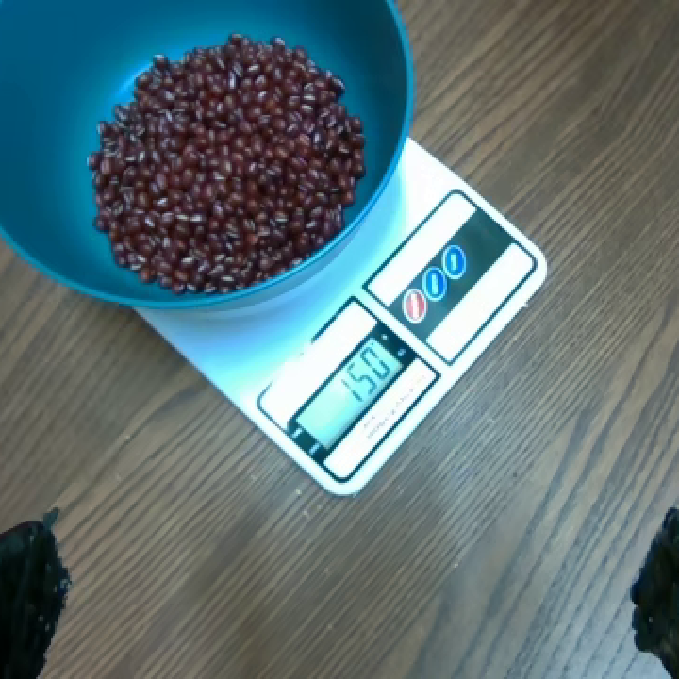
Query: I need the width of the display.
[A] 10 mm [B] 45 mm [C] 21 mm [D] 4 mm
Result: C
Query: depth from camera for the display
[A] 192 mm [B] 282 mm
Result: B
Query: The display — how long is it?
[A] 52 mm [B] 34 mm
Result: A
